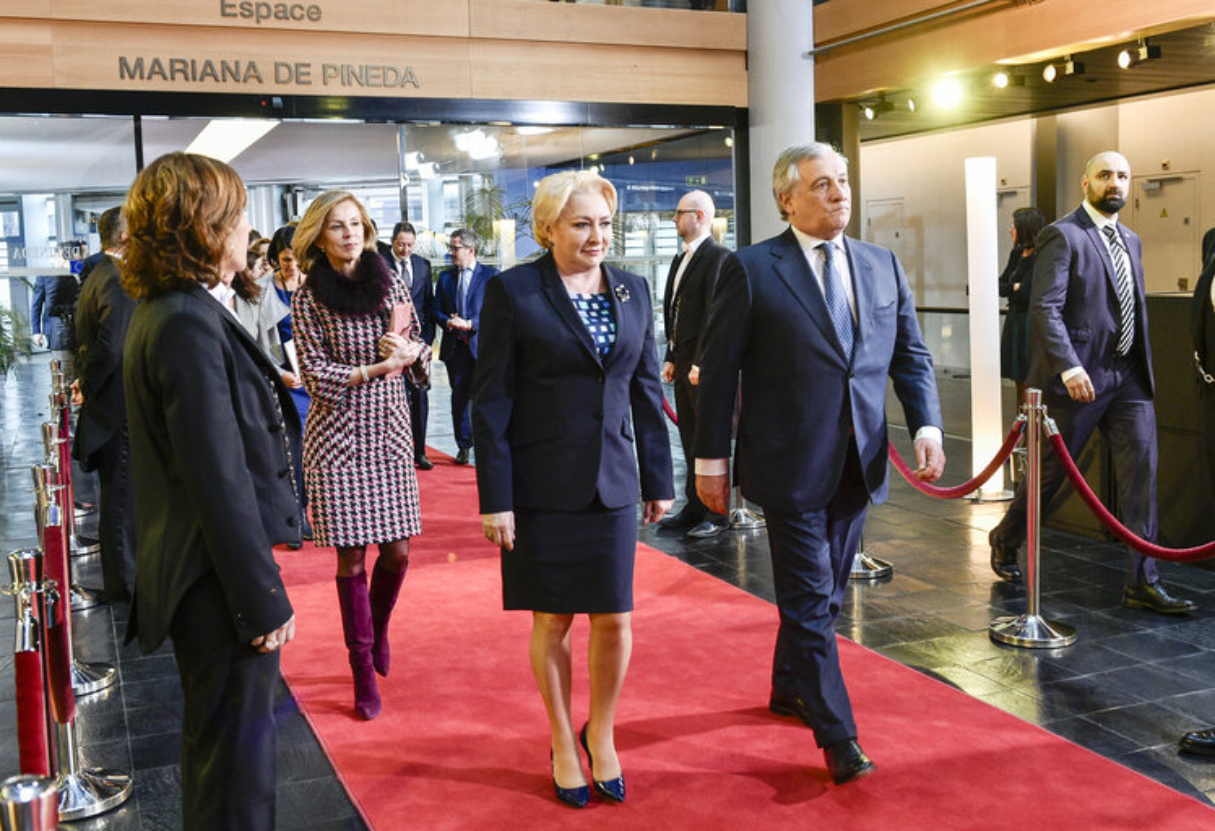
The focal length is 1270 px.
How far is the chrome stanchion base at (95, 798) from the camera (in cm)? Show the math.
Endpoints: (58, 793), (132, 793)
True size ≈ 22.2 cm
Size in the image = 132 - 58 = 74 px
Distance = focal length * true size / size in the image = 1270 * 22.2 / 74 = 381.0 cm
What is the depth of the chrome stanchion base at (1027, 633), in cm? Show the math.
Endpoints: (988, 631), (1076, 631)
True size ≈ 36.1 cm
Size in the image = 1076 - 988 = 88 px
Distance = focal length * true size / size in the image = 1270 * 36.1 / 88 = 521.0 cm
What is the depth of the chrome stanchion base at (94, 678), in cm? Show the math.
Endpoints: (72, 678), (117, 678)
True size ≈ 17.7 cm
Size in the image = 117 - 72 = 45 px
Distance = focal length * true size / size in the image = 1270 * 17.7 / 45 = 499.5 cm
